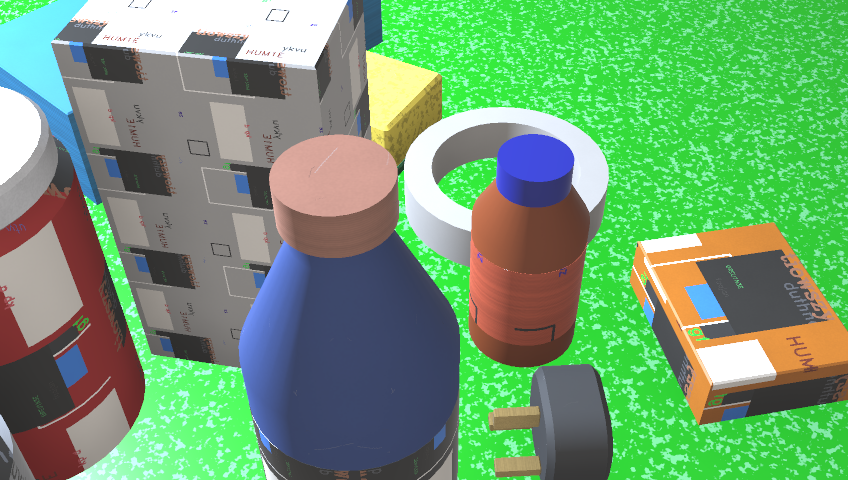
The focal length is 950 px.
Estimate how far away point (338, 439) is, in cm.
24.4
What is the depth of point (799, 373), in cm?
38.7
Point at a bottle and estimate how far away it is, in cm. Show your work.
Pixel: (527, 254)
Edges: (471, 248), (585, 252)
Size in pixels = sqrt((585 - 471)^2 + (252 - 248)^2) = 114 px
Actual size ≈ 4.6 cm
Depth = focal length * actual size / size in pixels = 950 * 4.6 / 114 = 38.3 cm
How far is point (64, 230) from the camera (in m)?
0.323
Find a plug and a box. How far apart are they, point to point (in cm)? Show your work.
Plug: pixel (561, 426), depth ≈ 35.4 cm
Box: pixel (741, 322), depth ≈ 40.4 cm
Difference in the image plane ≈ 9.0 cm
Depth difference = 40.4 - 35.4 = 5.0 cm
Distance = sqrt(difference in the image plane^2 + depth difference^2) = sqrt(9.0^2 + 5.0^2) = 10.3 cm
